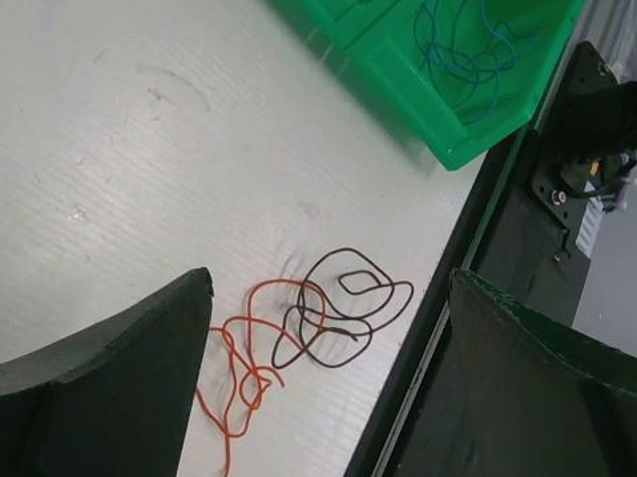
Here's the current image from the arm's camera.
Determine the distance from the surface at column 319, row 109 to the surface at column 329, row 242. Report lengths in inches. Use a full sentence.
The distance from the surface at column 319, row 109 to the surface at column 329, row 242 is 3.6 inches.
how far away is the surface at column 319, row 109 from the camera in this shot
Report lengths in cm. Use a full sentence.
The surface at column 319, row 109 has a depth from the camera of 35.4 centimetres.
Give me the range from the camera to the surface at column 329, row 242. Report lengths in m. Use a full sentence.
The depth of the surface at column 329, row 242 is 0.351 metres.
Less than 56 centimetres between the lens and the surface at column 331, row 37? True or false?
True
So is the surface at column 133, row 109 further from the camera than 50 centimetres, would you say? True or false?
False
